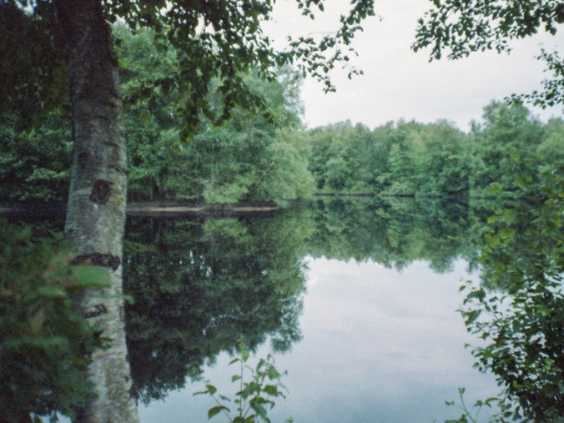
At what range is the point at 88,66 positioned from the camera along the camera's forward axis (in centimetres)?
272

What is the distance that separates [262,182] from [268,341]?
86.6ft

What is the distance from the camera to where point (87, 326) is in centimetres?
113

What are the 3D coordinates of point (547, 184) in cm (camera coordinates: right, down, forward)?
(200, -20, 283)

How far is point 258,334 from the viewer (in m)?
8.05

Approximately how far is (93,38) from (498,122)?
56034mm

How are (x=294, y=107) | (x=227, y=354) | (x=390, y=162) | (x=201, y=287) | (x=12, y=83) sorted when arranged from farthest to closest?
(x=390, y=162)
(x=294, y=107)
(x=201, y=287)
(x=227, y=354)
(x=12, y=83)

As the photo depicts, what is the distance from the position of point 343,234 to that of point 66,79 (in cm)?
1948

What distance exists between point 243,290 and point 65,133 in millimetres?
7398

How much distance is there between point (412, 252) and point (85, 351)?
16.6 metres

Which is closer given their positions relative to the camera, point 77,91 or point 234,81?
point 77,91

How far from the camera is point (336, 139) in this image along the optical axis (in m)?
75.0

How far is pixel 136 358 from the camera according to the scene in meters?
6.92

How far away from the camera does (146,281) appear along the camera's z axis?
37.8ft

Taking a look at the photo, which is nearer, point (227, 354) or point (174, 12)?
point (174, 12)

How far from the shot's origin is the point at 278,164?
107 ft

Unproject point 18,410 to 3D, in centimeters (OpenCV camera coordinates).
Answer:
(-68, 51, 105)

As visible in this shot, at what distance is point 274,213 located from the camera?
35.5 meters

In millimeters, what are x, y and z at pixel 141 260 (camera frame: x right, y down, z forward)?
(-4904, 1731, 14090)

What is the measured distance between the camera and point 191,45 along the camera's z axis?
14.4 feet

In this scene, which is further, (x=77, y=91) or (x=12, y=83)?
(x=12, y=83)

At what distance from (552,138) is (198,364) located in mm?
51368

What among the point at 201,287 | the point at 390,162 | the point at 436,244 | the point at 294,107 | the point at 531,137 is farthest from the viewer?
the point at 390,162
